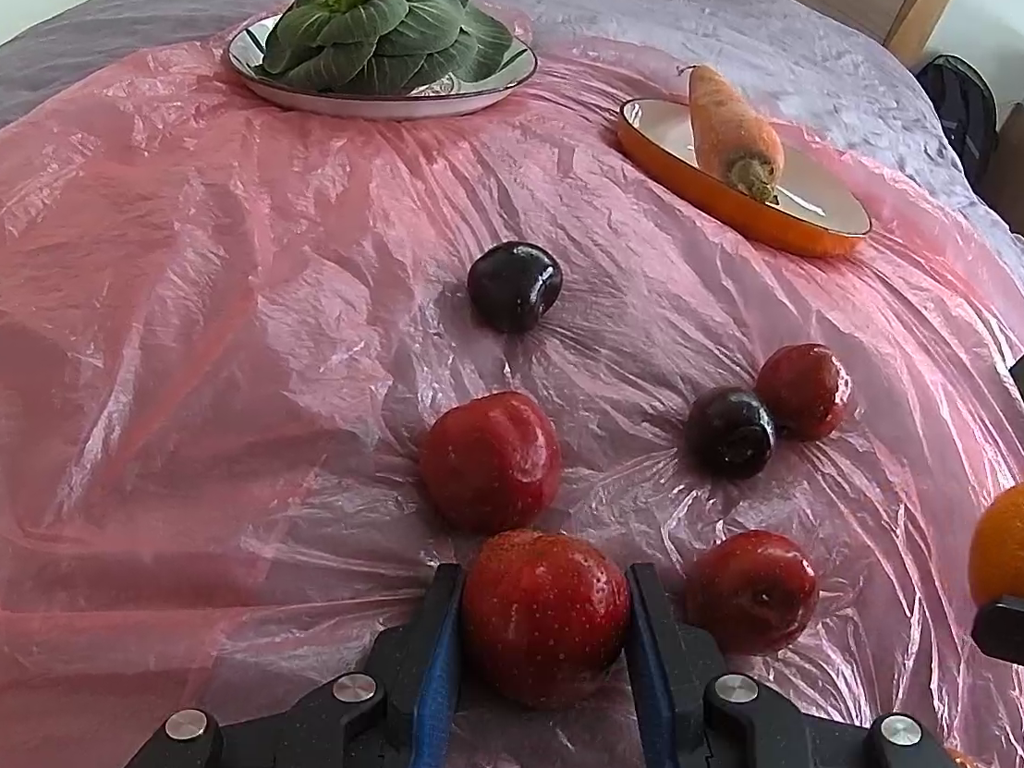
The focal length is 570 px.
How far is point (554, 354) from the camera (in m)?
0.17
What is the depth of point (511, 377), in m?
0.16
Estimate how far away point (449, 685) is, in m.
0.09
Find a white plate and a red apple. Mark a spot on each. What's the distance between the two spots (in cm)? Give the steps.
White plate: pixel (446, 96), depth ≈ 24.6 cm
Red apple: pixel (544, 609), depth ≈ 9.5 cm
Gap across the image ≈ 20.5 cm
Depth gap = 24.6 - 9.5 = 15.1 cm
Total distance = sqrt(gap across the image^2 + depth gap^2) = sqrt(20.5^2 + 15.1^2) = 25.5 cm
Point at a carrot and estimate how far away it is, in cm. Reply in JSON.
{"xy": [739, 150], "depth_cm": 25.7}
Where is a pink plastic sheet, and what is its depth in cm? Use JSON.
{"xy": [144, 371], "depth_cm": 11.3}
